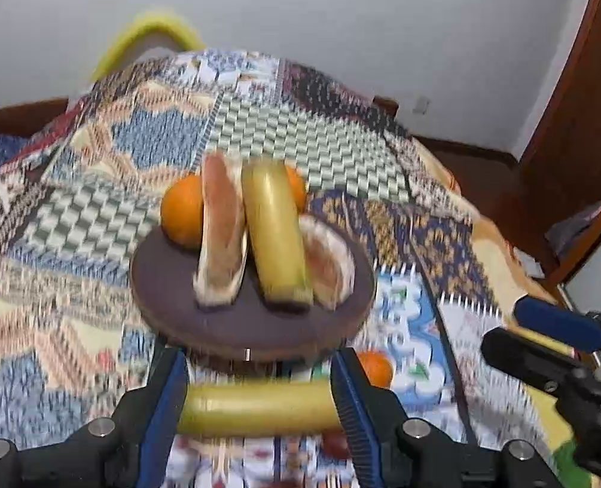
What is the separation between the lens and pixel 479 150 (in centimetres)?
202.6

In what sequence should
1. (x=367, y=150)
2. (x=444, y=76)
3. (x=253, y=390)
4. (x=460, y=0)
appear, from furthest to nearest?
(x=444, y=76) → (x=460, y=0) → (x=367, y=150) → (x=253, y=390)

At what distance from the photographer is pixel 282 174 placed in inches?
10.99

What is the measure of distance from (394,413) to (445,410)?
0.612 ft

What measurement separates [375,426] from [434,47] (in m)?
1.81

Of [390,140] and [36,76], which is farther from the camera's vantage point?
[36,76]

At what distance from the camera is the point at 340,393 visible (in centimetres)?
10.2

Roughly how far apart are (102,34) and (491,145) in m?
2.16

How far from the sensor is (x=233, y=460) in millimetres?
186

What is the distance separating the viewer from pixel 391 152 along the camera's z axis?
0.54 meters

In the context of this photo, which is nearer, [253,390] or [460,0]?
[253,390]

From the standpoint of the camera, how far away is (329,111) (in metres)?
0.58

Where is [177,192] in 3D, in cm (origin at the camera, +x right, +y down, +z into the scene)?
(-9.9, -4.3, 28.7)

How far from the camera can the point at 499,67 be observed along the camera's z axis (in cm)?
161.1

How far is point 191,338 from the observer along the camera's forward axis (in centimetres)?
21.7

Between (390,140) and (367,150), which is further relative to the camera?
(390,140)

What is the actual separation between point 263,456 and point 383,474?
155 mm

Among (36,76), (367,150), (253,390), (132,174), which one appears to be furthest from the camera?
(36,76)

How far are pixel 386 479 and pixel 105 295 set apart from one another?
0.803 ft

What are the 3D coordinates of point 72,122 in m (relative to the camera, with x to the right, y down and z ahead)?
(-0.355, -0.201, 0.481)

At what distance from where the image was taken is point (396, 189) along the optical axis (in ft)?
1.49

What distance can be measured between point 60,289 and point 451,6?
1798 mm

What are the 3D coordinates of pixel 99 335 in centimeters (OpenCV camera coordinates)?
(-13.7, 6.2, 22.0)
